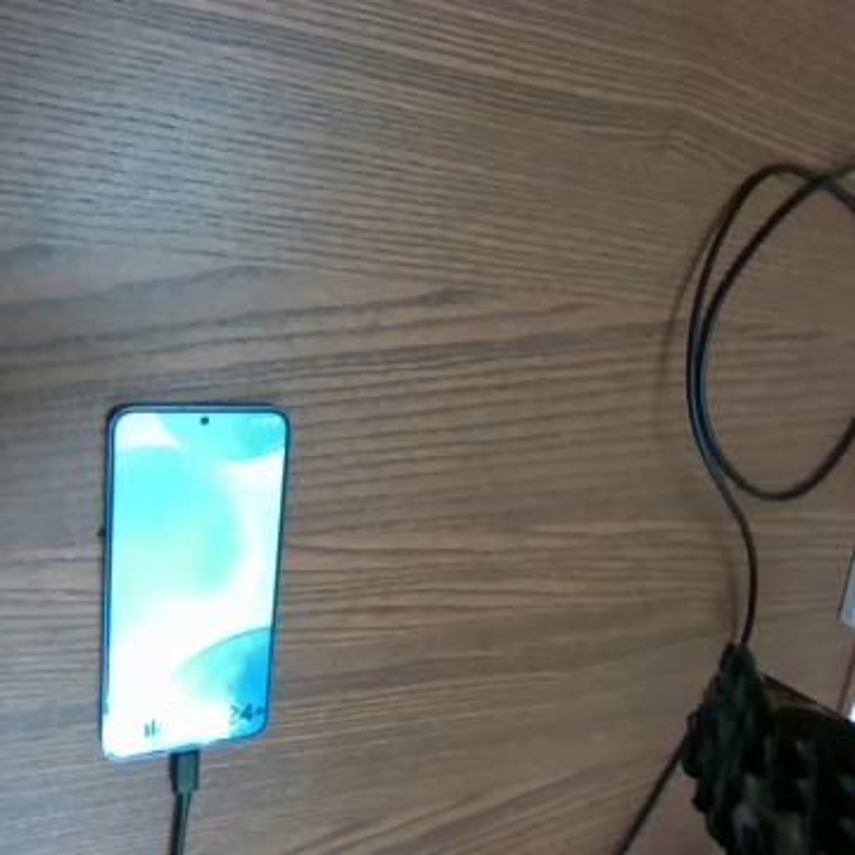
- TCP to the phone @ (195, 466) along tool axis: 8 inches.
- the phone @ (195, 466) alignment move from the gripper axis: Left by 2 inches, down by 3 inches.
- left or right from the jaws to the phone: Left.
